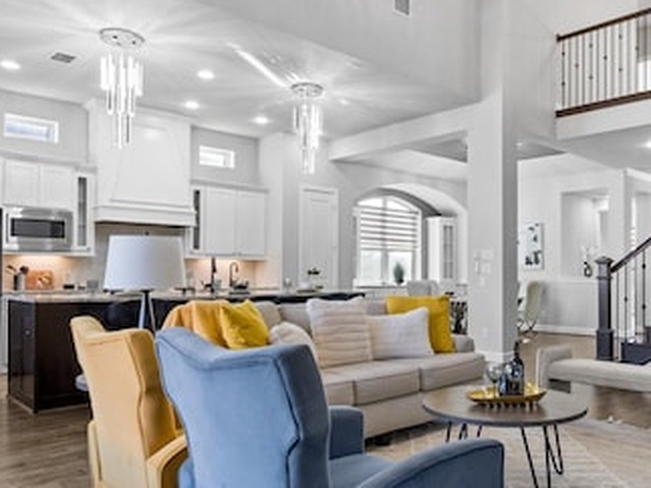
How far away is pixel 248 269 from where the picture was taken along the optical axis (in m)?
9.43

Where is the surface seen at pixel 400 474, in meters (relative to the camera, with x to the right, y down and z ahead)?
(0.19, 0.57, 1.43)

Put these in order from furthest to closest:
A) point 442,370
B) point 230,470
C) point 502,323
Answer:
point 502,323 → point 442,370 → point 230,470

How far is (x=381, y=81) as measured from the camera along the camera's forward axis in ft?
22.2

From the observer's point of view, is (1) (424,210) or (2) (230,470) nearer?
(2) (230,470)

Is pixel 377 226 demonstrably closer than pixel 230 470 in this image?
No

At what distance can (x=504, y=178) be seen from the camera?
7.03 meters

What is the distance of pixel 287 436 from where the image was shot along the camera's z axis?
135 cm

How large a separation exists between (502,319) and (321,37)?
380 centimetres

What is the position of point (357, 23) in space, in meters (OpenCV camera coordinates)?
(0.35, -2.17, 6.04)

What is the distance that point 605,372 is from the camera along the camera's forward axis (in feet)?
13.3

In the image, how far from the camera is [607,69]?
8.05m

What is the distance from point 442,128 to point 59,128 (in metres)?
4.78

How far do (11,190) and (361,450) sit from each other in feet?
20.7

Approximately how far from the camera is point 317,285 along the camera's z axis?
9208 millimetres

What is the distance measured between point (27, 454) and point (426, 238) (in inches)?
370

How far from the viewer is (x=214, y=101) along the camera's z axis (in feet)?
25.1

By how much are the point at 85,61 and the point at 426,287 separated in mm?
5994

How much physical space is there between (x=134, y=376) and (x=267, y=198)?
7289 mm

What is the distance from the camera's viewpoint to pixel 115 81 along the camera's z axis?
20.5 feet

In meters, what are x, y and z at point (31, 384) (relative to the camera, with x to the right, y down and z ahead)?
(-2.35, 1.14, 5.10)

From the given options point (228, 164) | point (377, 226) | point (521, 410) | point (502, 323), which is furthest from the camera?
point (377, 226)
